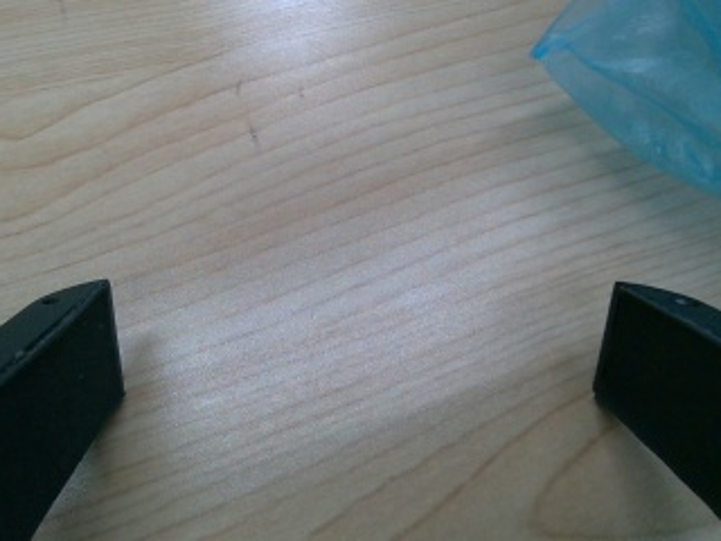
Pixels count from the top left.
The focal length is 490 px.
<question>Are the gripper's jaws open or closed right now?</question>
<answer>Wide open</answer>
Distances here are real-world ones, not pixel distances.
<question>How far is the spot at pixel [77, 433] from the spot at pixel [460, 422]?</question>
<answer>9 cm</answer>
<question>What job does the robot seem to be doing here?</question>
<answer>It may be getting ready to pick something up, but the photo doesn't make the task clear.</answer>
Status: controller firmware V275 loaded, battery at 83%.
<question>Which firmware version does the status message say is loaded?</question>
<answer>The loaded firmware version is V275.</answer>
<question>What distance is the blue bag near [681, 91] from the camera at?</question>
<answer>16 cm</answer>
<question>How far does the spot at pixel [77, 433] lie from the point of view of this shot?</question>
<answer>8 cm</answer>
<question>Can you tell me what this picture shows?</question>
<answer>A pale wood-grain surface seen from above, with a translucent blue plastic item at the top right and a black gripper finger on each side.</answer>
